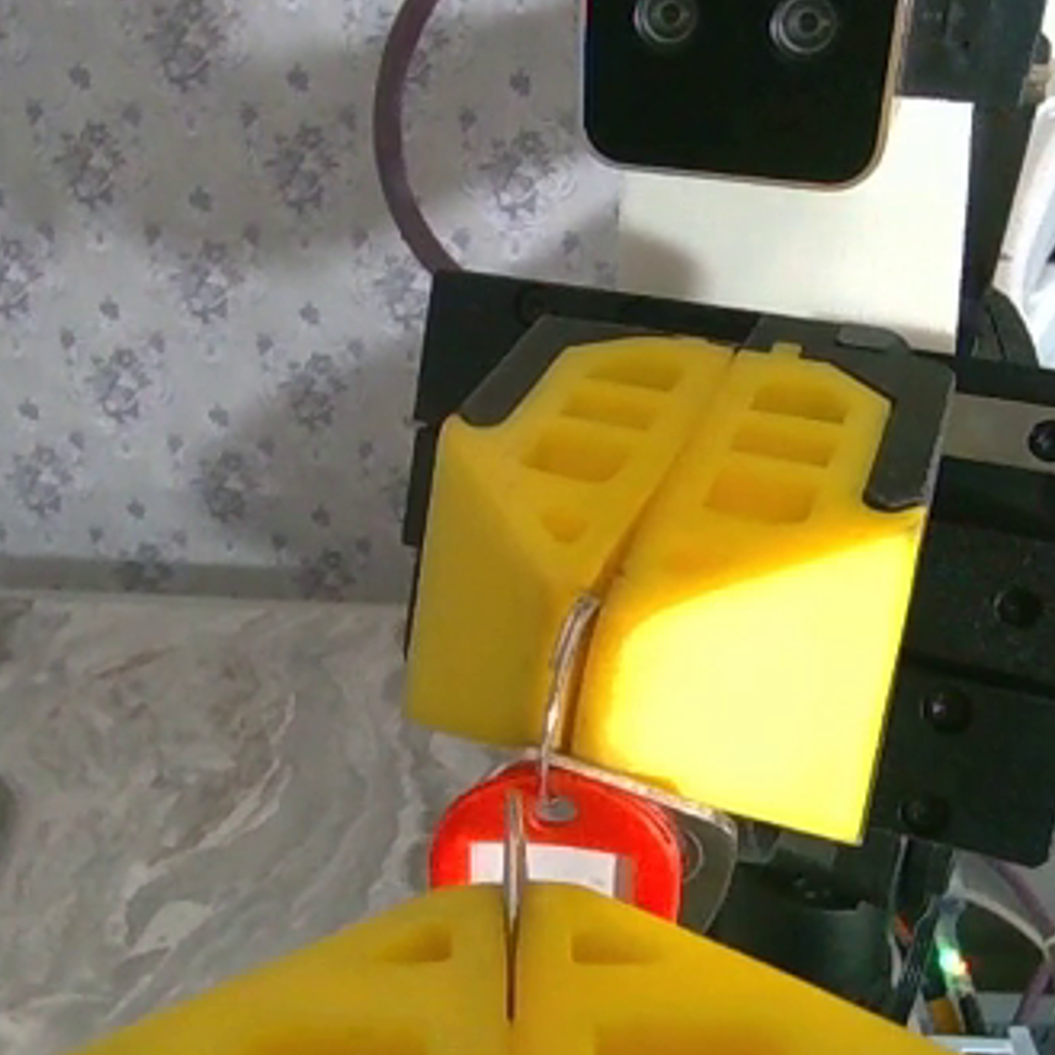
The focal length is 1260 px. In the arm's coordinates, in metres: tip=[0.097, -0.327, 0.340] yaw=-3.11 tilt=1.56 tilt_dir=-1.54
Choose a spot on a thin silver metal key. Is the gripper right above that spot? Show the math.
Thin silver metal key: at (511, 912)
Where the gripper would land: below the picture
Gap right in the picture ≈ 0.000 m
Gap up in the picture ≈ -0.006 m, ignoring height (the point only appears above the landing spot because of the viewpoint)
Picture right, in the arm's axes = (cos(yaw), sin(yaw)) = (cos(-3.11), sin(-3.11)) = (-1.000, -0.032)
Picture up, in the arm's axes = (-sin(yaw), cos(yaw)) = (0.032, -1.000)
Move = gap right × picture right + gap up × picture up = 0.000 × (-1.000, -0.032) + (-0.006) × (0.032, -1.000) = (0.000, 0.006) m
New position = tip + move = (0.097, -0.327) + (0.000, 0.006) = (0.097, -0.321) m
Length of the move = √(0.000² + 0.006²) = 0.006 m
Lined up (within 0.02 m)? 0.006 < 0.02, so yes
